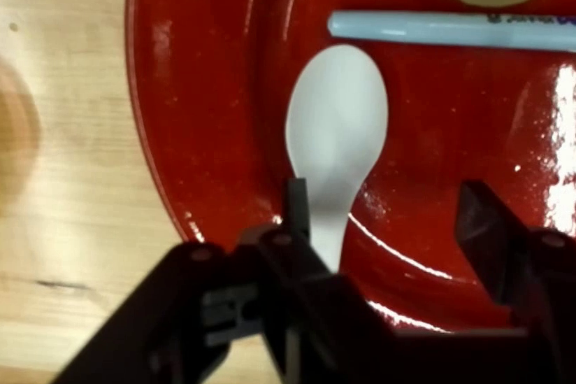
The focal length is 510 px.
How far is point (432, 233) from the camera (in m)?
0.19
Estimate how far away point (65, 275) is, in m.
0.22
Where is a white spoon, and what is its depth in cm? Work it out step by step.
Pixel: (337, 117)
Edges: (286, 138), (371, 169)
Span in the image = √((371 − 286)² + (169 − 138)²) = 90 px
Physical span ≈ 3.1 cm
Distance = focal length × physical span ÷ span in the image = 510 × 3.1 ÷ 90 = 17.6 cm
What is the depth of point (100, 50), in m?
0.18
